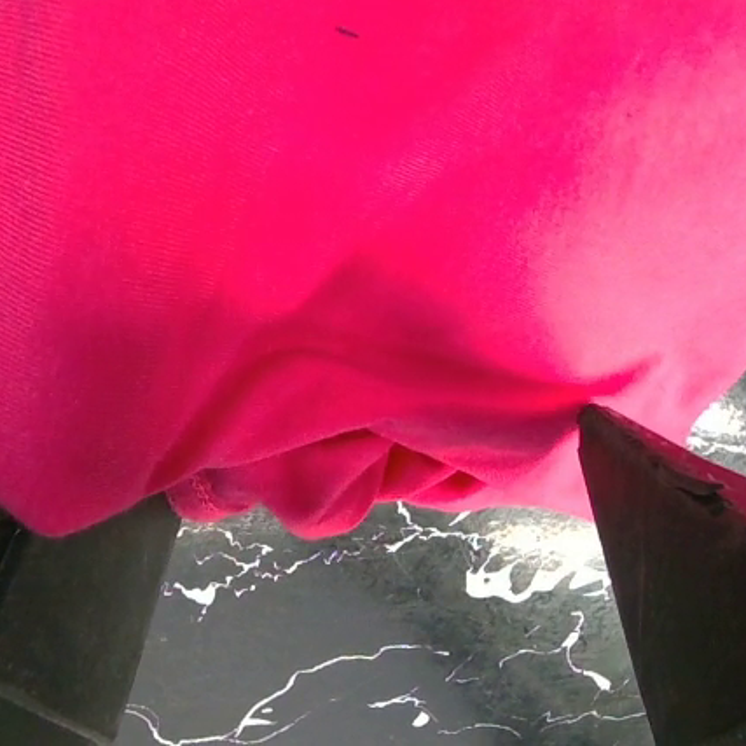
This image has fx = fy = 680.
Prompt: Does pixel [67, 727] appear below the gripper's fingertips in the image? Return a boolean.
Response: True

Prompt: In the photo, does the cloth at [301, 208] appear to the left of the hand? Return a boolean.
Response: True

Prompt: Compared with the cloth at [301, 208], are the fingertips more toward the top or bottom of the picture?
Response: Bottom

